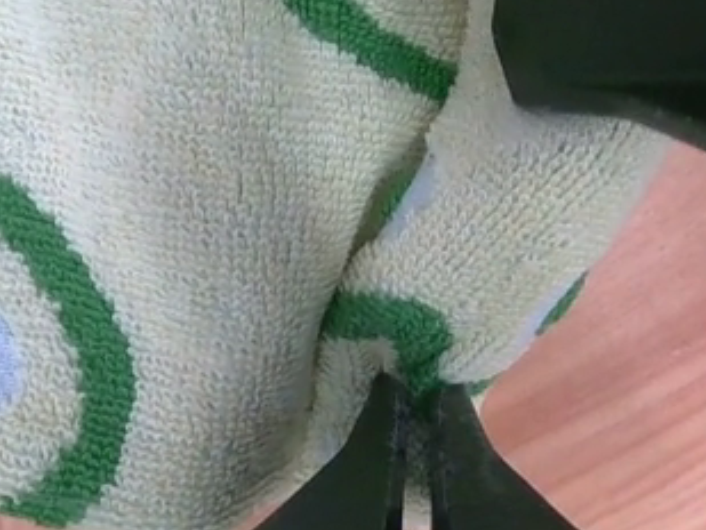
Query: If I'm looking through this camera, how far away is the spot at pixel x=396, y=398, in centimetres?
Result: 13.2 cm
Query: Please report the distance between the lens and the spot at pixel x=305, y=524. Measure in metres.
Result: 0.088 m
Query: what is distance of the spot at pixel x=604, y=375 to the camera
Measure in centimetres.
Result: 15.7 cm
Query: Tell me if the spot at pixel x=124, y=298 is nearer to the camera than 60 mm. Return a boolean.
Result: False
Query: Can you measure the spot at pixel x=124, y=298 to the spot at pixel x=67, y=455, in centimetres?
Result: 2.6 cm
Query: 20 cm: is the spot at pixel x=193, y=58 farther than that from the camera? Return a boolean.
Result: False
